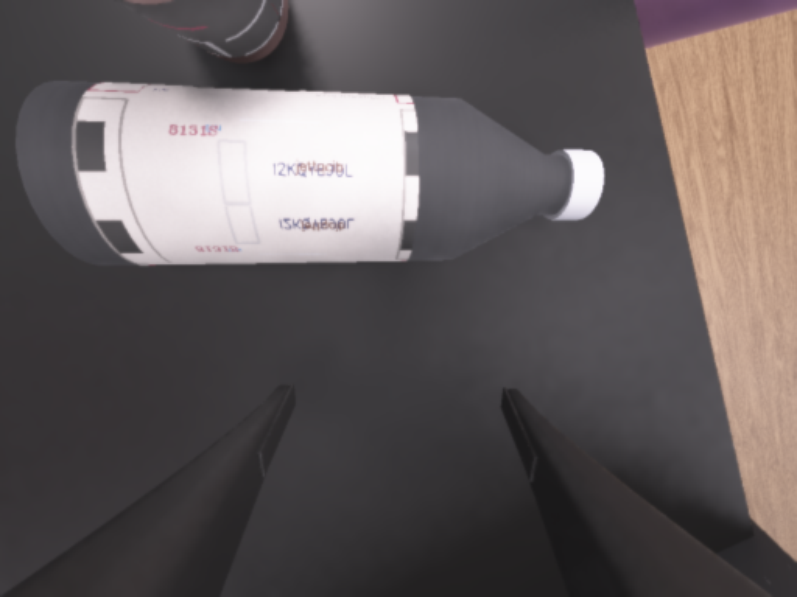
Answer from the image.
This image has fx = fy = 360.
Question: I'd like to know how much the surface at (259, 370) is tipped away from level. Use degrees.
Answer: 0

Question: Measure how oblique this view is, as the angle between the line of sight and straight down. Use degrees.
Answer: 26

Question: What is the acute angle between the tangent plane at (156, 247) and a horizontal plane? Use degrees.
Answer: 37

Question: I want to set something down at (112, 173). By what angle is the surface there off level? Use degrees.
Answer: 10

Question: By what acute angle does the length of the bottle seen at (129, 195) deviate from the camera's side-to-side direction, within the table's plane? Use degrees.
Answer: 2

